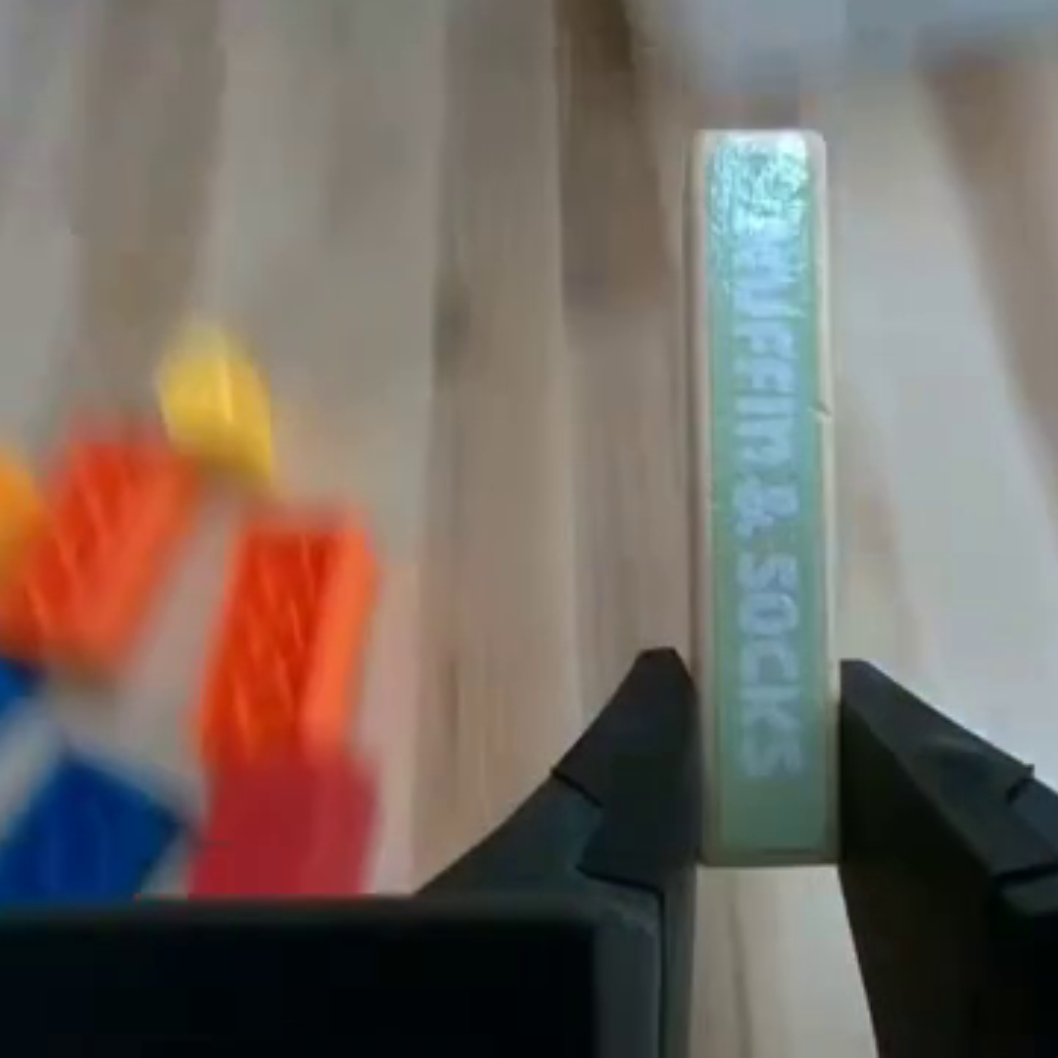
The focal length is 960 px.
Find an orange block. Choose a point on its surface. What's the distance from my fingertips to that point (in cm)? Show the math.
Where the fingertips would meet: at (763, 698), depth ≈ 10.9 cm
Orange block: at (301, 574), depth ≈ 25.0 cm
Forward = object depth − fingertip depth = 25.0 − 10.9 = 14.1 cm
Right of the fingertips ≈ -10.8 cm
Down from the fingertips ≈ -0.8 cm
Straight-line distance = √(forward² + right² + down²) = √(14.1² + (-10.8)² + (-0.8)²) = 17.8 cm
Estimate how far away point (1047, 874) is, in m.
0.060
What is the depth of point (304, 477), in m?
0.290
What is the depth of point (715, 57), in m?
0.336
